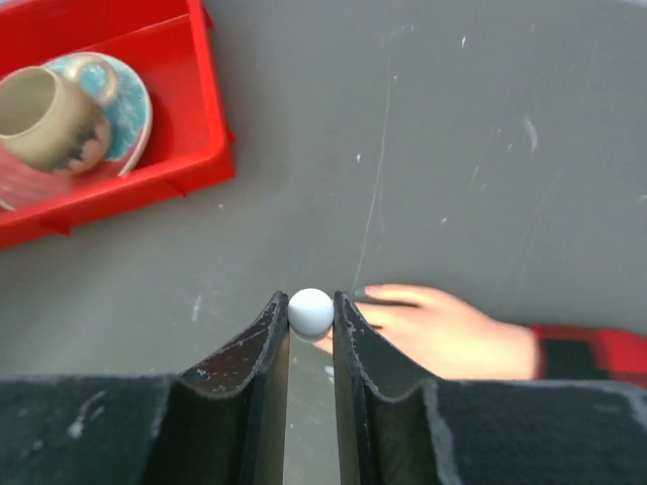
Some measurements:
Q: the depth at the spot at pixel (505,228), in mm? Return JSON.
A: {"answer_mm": 387}
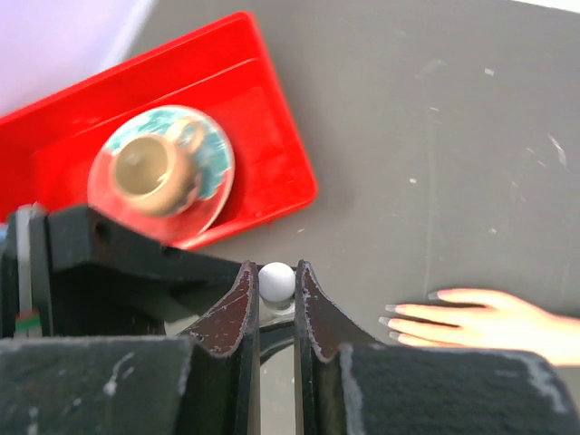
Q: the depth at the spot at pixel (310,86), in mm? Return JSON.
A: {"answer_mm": 524}
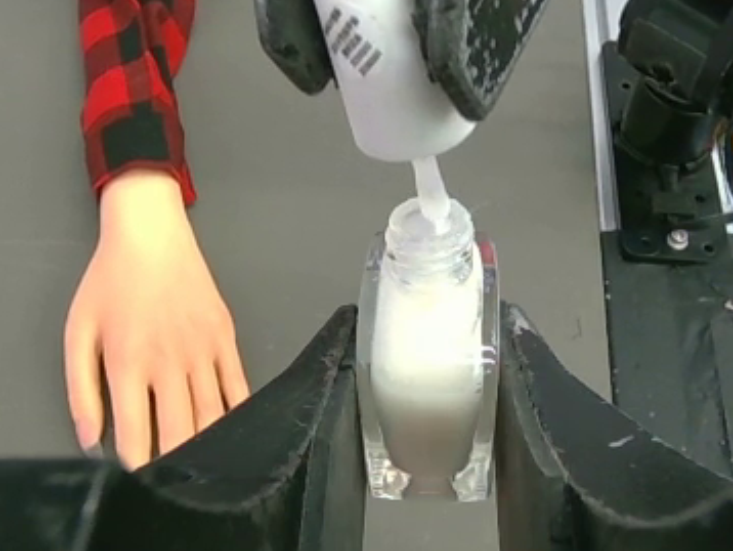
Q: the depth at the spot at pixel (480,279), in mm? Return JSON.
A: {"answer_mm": 114}
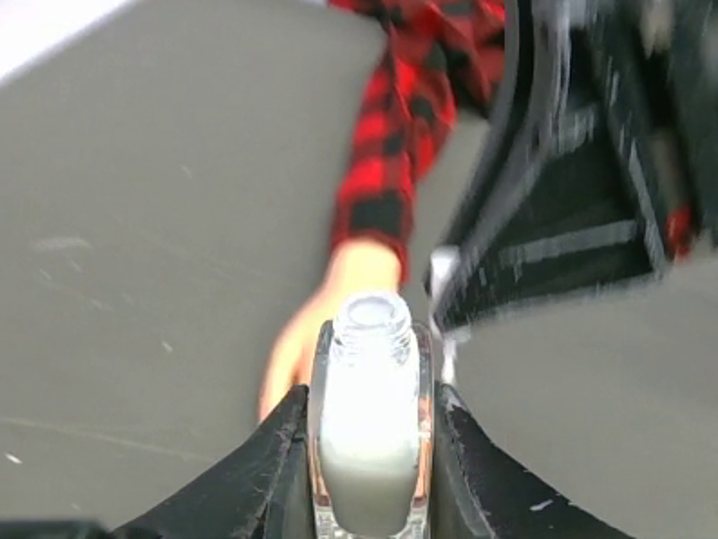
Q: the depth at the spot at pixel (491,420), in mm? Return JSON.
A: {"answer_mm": 440}
